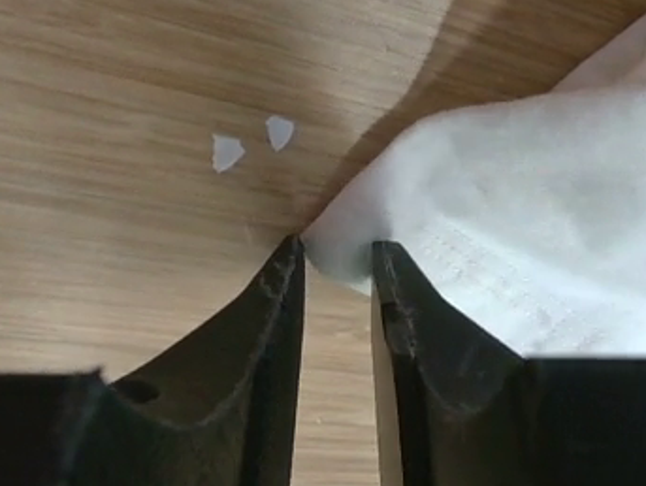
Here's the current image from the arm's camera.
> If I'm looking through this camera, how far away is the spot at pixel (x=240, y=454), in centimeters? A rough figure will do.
It's roughly 6 centimeters from the lens.
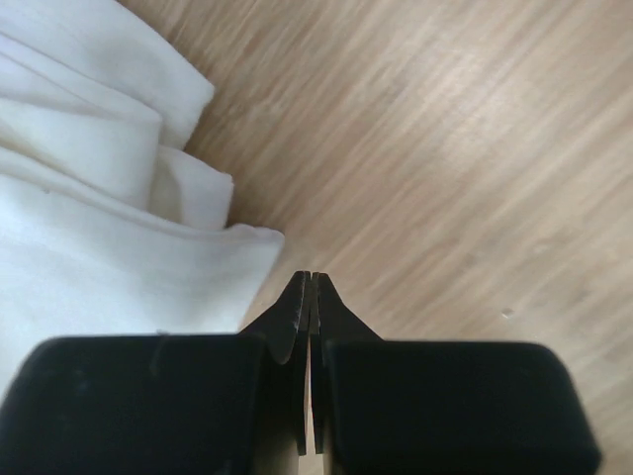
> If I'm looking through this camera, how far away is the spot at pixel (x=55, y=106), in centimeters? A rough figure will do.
It's roughly 12 centimeters from the lens.
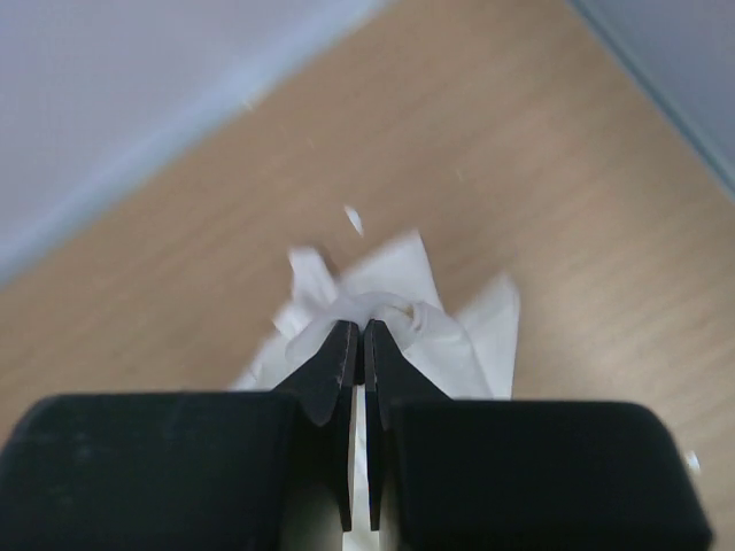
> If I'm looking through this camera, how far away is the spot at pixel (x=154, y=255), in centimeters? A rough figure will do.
It's roughly 55 centimeters from the lens.
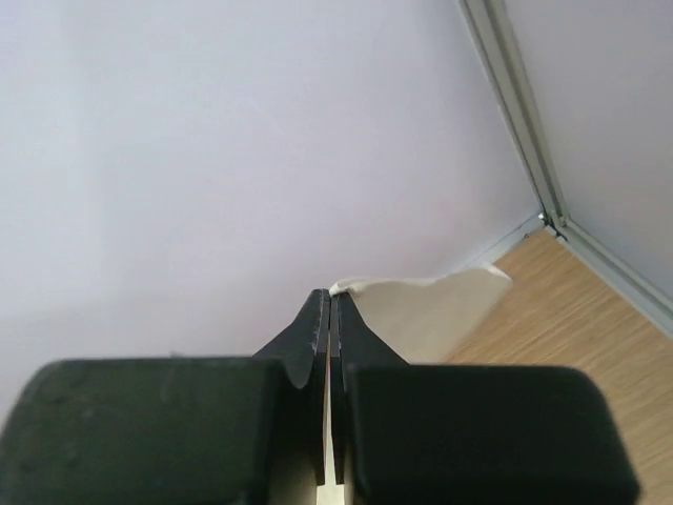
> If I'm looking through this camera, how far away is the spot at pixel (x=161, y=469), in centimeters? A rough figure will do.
It's roughly 3 centimeters from the lens.
